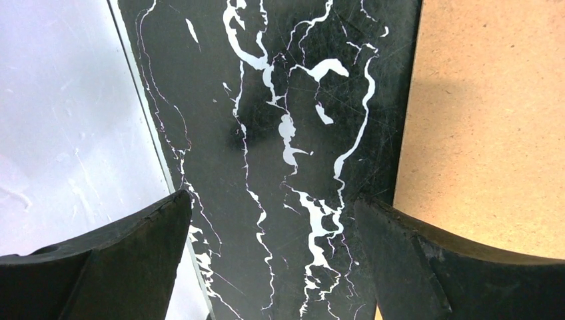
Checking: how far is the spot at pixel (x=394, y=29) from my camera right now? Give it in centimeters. approx. 10.4 centimeters
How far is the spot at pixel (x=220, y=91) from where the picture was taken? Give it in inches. approx. 5.5 inches
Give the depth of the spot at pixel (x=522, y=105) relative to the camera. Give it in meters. approx. 0.105 meters
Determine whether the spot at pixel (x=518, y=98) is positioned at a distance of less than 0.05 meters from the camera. no
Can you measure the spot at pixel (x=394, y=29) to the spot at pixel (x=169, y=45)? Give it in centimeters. approx. 9.8 centimeters
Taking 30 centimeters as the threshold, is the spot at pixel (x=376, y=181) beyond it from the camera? no
